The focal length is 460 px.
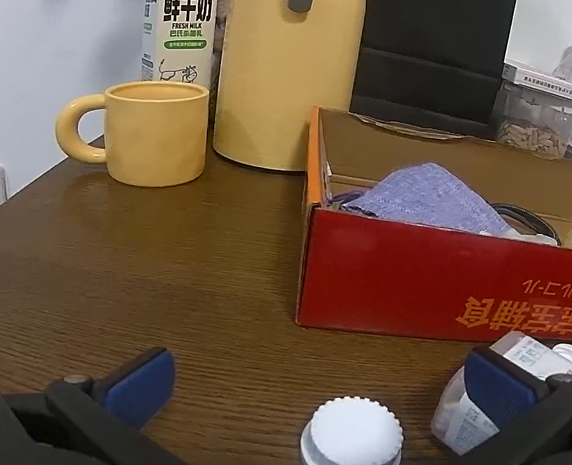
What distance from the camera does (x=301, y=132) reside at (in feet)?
1.40

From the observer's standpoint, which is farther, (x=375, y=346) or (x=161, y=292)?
(x=161, y=292)

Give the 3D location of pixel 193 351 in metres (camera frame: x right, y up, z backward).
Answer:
(-0.047, -0.059, -0.218)

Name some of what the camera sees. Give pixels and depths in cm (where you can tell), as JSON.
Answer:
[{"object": "milk carton", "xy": [183, 14], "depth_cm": 46.8}, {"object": "yellow thermos jug", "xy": [287, 44], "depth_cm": 39.0}, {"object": "yellow mug", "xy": [152, 133], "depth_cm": 36.1}, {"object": "purple cloth", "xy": [433, 197]}, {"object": "box", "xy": [506, 301], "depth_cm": 22.5}, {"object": "black paper bag", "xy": [433, 14], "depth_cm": 49.2}]

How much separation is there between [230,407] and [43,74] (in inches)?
28.69

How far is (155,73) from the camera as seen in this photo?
48.8cm

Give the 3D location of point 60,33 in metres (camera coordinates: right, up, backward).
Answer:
(-0.386, 0.333, -0.651)

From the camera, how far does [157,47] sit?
0.47 meters

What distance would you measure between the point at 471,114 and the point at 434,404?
0.44 metres

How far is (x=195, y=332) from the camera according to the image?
0.756 ft

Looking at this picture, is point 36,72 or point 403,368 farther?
point 36,72

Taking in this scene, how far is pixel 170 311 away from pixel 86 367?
0.196ft

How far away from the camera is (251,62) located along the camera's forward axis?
0.41 m

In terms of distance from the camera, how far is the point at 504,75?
495 mm

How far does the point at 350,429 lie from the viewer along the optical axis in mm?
165

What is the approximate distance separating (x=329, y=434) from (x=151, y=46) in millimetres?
471

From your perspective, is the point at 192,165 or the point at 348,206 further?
the point at 192,165

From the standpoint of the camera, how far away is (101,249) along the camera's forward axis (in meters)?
0.29
